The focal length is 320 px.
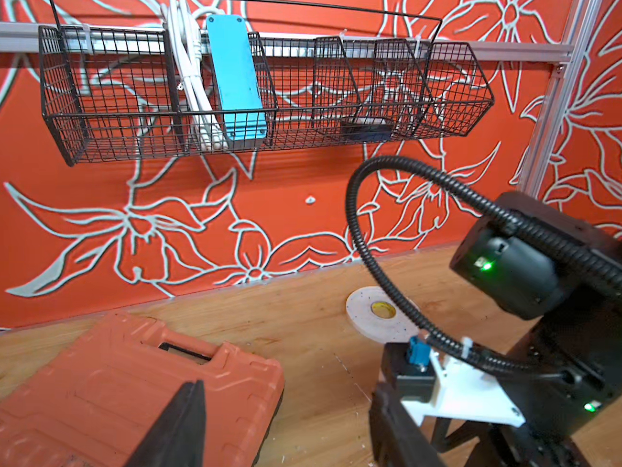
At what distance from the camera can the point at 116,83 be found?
425 mm

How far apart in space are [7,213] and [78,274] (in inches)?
5.10

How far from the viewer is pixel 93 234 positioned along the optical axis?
497 millimetres

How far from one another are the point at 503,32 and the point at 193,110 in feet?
2.073

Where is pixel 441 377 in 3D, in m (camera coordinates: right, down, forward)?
(0.083, 0.086, 0.217)

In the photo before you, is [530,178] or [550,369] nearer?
[550,369]

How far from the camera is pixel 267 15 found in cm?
46.1

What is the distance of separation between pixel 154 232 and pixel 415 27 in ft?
1.848

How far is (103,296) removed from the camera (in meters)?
0.543

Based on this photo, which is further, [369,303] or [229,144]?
[369,303]

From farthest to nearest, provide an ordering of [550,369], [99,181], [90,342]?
1. [99,181]
2. [90,342]
3. [550,369]

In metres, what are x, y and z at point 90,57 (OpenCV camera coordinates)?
(-0.298, -0.222, 0.402)

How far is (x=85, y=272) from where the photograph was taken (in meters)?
0.515

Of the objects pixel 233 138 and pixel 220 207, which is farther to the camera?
pixel 220 207

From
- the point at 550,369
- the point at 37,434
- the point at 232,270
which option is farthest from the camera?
the point at 232,270

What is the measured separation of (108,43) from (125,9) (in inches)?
1.94

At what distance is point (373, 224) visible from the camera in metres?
0.721

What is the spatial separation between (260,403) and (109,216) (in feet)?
1.200

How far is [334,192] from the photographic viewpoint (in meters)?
0.648

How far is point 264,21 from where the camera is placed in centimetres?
46.2

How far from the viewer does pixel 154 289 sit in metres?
0.576

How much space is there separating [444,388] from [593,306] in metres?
0.092

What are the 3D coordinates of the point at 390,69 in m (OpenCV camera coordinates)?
(0.142, -0.279, 0.580)
